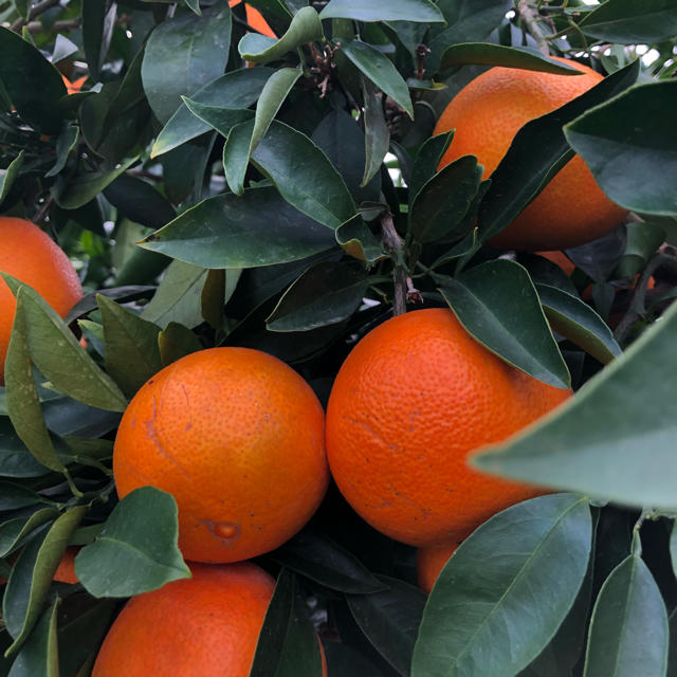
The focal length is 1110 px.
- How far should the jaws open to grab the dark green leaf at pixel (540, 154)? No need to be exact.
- 5 cm
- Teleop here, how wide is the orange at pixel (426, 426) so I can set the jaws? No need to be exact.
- 8 cm
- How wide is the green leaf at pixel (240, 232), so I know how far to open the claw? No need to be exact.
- 3 cm
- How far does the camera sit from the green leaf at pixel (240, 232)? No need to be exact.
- 39 cm
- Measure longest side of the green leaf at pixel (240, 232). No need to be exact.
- 7 cm
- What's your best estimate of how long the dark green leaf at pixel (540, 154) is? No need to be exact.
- 8 cm
